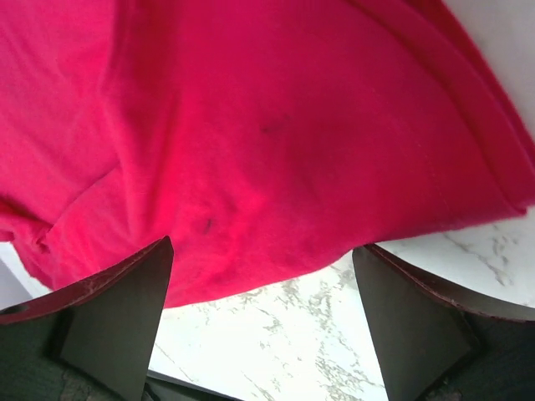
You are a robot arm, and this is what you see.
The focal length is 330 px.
Q1. How far do I need to slide sideways to line up with the cloth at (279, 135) in cm?
A1. Right: 0.8 centimetres.

Q2. How far in the gripper's pointing direction does the cloth lie beyond the fingertips?
A) 3.9 centimetres
B) 7.9 centimetres
C) 5.5 centimetres
D) 2.7 centimetres
A2. A) 3.9 centimetres

